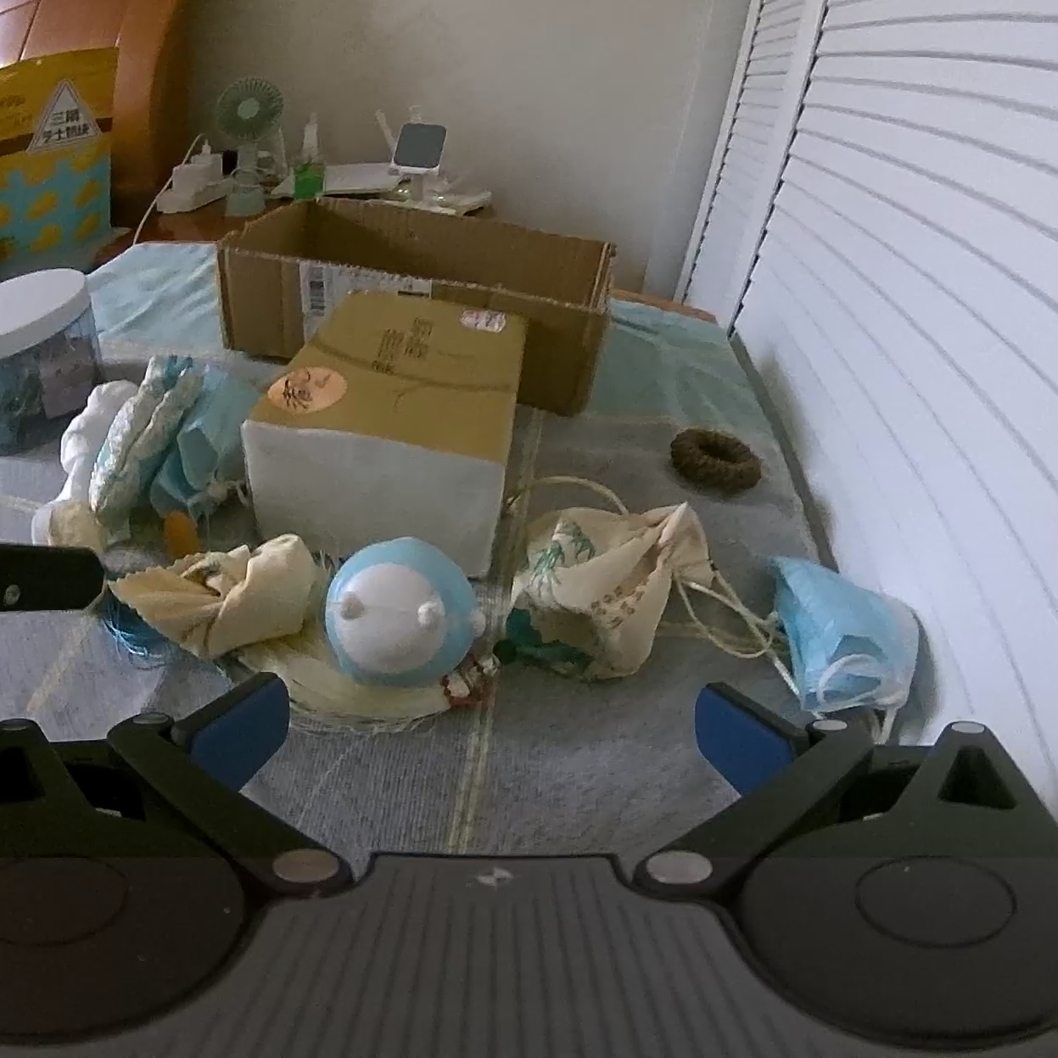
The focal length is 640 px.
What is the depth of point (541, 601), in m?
0.204
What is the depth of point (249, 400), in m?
0.269
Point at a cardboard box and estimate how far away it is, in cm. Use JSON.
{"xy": [381, 435], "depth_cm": 20.6}
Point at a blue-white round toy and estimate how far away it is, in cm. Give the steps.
Location: (400, 615)
Edge pixels: (328, 638), (472, 590)
Apparent size = sqrt((472 - 328)^2 + (638 - 590)^2) = 152 px
True size ≈ 4.4 cm
Distance from the camera = focal length * true size / apparent size = 640 * 4.4 / 152 = 18.5 cm
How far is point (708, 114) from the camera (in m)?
0.766
